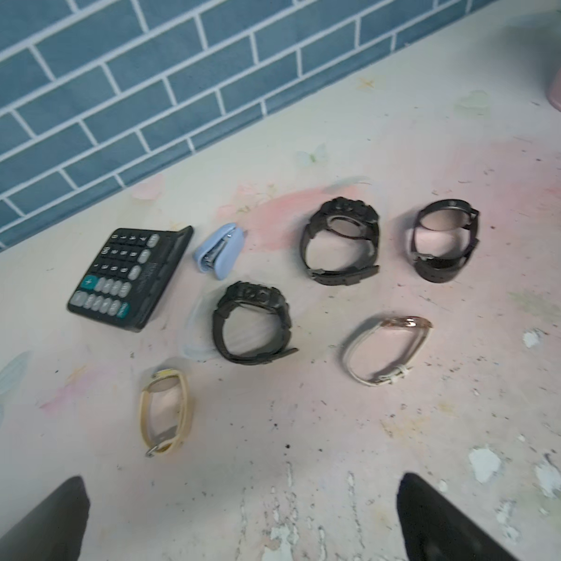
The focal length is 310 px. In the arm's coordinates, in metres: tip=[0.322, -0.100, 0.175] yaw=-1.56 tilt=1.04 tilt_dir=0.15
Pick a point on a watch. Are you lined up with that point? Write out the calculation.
Watch: at (243, 293)
Going straight down, the gripper lands at: (292, 496)
Offset right in the picture ≈ -0.027 m
Offset up in the picture ≈ 0.145 m
Picture right, in the arm's axes = (cos(yaw), sin(yaw)) = (cos(-1.56), sin(-1.56)) = (0.011, -1.000)
Picture up, in the arm's axes = (-sin(yaw), cos(yaw)) = (1.000, 0.011)
Move = offset right * picture right + offset up * picture up = -0.027 * (0.011, -1.000) + 0.145 * (1.000, 0.011) = (0.145, 0.029) m
Target = tip + move = (0.322, -0.100) + (0.145, 0.029) = (0.467, -0.071) m
Length of the move = sqrt(0.145^2 + 0.029^2) = 0.148 m
Lined up (within 0.02 m)? 0.148 >= 0.02, so no
